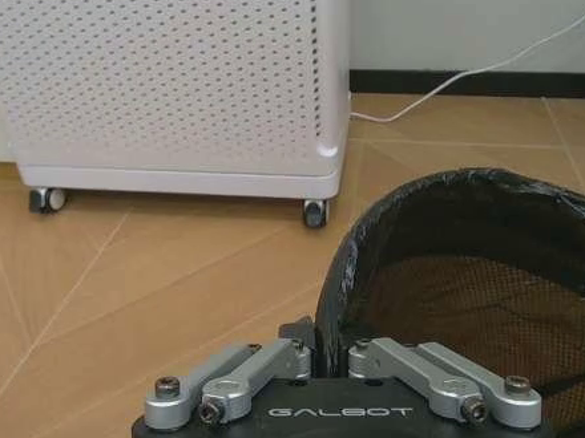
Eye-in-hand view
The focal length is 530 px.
Please compute the straight-line distance between point 258,243 and the cabinet at 150,20. about 14.5 inches
Which sits further from the lens, the cabinet at 150,20 or point 258,243? point 258,243
Say whether point 160,340 sits closer to the lens than point 388,71 does. Answer yes or no. yes
What's the depth of point 511,74 in this frame? about 47.0 inches
